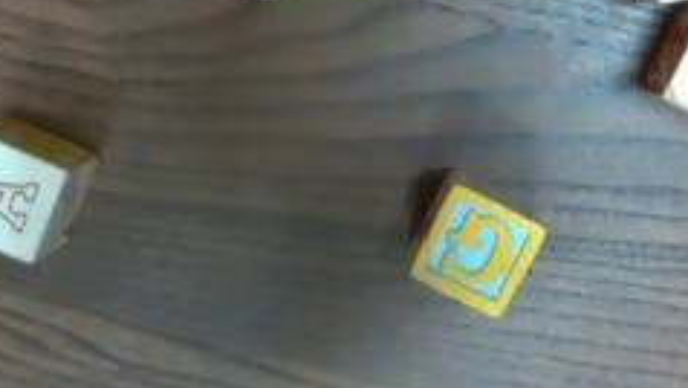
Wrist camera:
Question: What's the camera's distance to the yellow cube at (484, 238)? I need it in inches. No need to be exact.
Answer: 10

